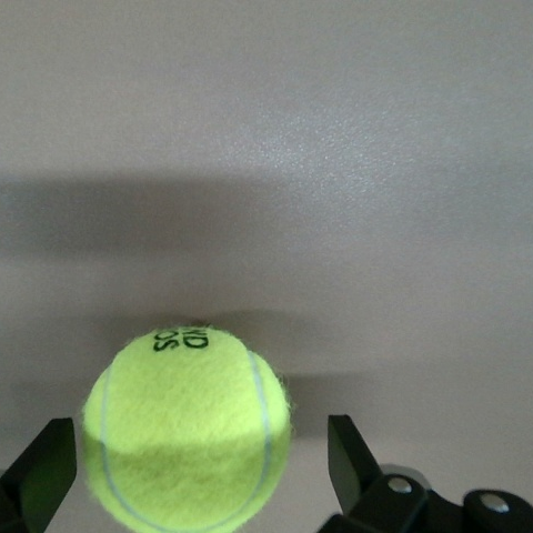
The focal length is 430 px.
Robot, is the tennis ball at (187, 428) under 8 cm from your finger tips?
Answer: Yep
